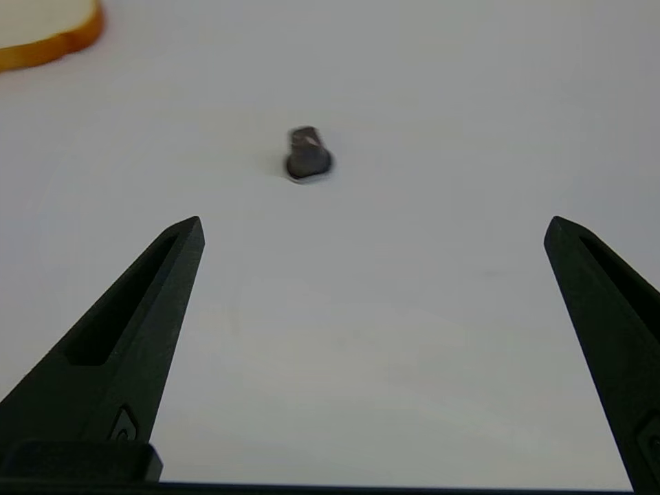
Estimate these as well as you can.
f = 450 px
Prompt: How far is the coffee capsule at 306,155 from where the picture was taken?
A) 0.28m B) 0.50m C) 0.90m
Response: A) 0.28m

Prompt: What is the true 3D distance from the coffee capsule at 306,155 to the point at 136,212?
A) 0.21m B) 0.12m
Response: B) 0.12m

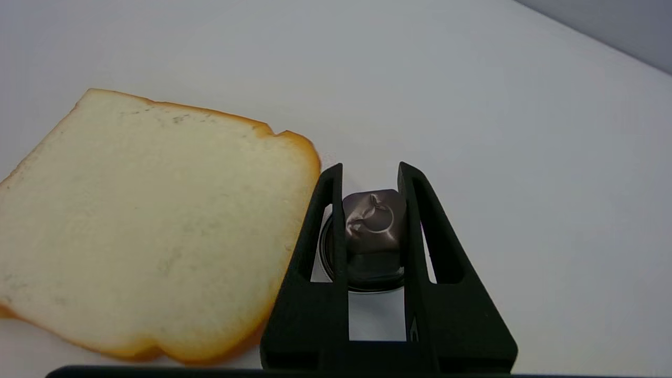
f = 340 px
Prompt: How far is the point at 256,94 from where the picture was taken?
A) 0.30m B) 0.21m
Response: B) 0.21m

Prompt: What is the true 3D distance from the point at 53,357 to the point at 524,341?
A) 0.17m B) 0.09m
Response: A) 0.17m

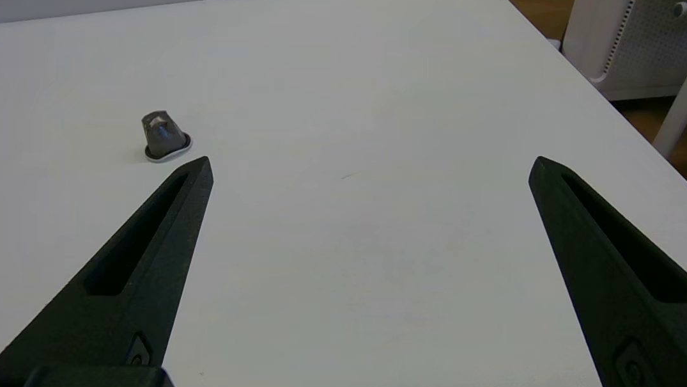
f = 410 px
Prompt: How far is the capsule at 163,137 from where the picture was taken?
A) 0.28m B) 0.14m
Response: A) 0.28m

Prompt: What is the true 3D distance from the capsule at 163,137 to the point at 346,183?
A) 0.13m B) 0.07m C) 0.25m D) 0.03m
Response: A) 0.13m

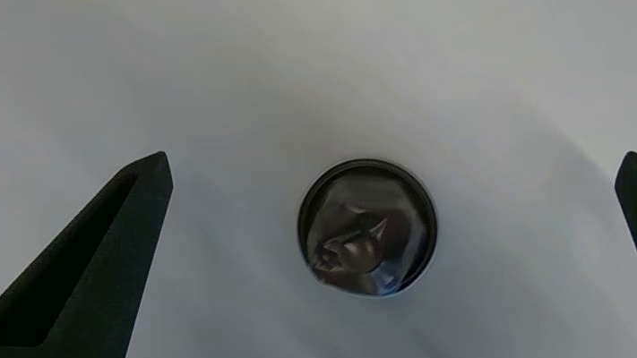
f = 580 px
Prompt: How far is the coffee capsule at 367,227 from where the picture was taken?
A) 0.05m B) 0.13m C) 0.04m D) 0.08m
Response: B) 0.13m

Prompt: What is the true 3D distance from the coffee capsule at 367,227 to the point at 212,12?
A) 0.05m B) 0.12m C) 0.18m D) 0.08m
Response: D) 0.08m

